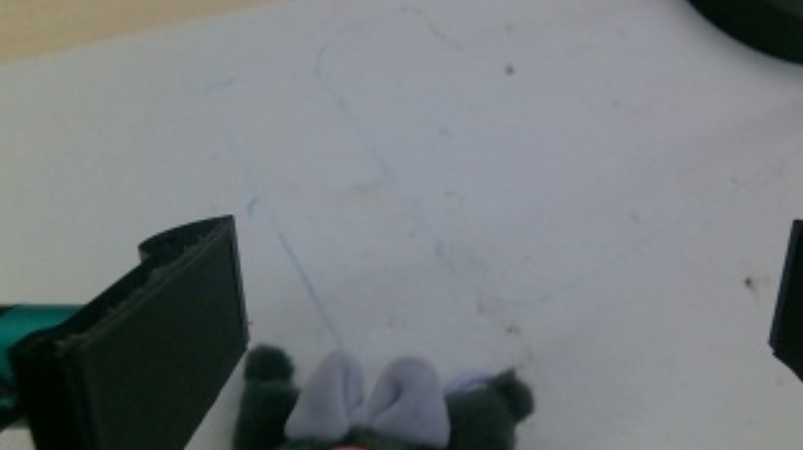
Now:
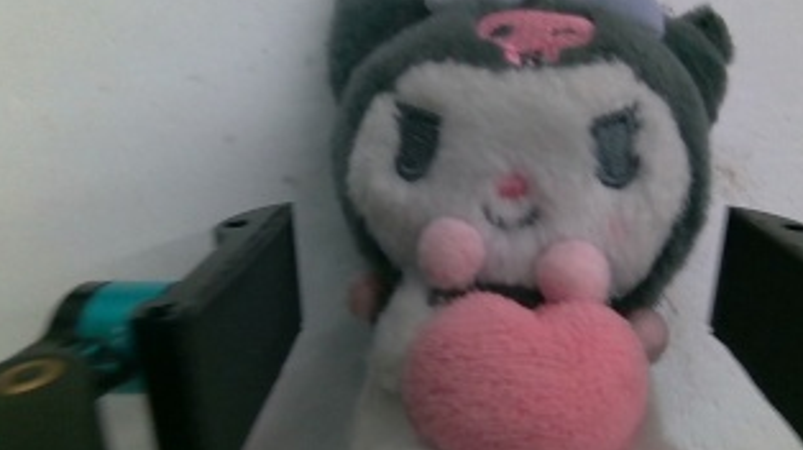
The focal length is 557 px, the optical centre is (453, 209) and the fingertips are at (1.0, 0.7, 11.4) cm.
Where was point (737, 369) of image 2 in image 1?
out of view
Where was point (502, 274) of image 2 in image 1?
out of view
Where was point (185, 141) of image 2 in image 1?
out of view
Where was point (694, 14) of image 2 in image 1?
[497, 381]
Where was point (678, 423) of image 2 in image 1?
out of view
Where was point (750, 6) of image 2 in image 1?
[586, 315]
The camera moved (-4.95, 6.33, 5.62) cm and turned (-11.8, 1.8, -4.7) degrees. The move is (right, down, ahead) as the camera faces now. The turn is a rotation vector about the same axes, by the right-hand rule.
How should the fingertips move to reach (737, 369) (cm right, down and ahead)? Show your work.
In image 1: out of view, so can't triangulate
Estimated depth ≈ 13.1 cm
Right of the camera = (x - centre x) × depth / focal length = (737 - 453) × 13.1 / 557 = 6.7 cm
Down from the camera = (y - centre y) × depth / focal length = (369 - 209) × 13.1 / 557 = 3.8 cm
Offset = (right, down, depth) - fingertips = (6.7, 3.8, 13.1) - (1.0, 0.7, 11.4) = (5.7, 3.1, 1.7) cm
Would the fingertips close on that exact spot? no
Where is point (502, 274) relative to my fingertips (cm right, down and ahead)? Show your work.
In image 1: out of view, so can't triangulate
Estimated depth ≈ 7.2 cm
Right of the camera = (x - centre x) × depth / focal length = (502 - 453) × 7.2 / 557 = 0.6 cm
Down from the camera = (y - centre y) × depth / focal length = (274 - 209) × 7.2 / 557 = 0.8 cm
Offset = (right, down, depth) - fingertips = (0.6, 0.8, 7.2) - (1.0, 0.7, 11.4) = (-0.4, 0.1, -4.2) cm
Would the fingertips close on that exact spot? maybe
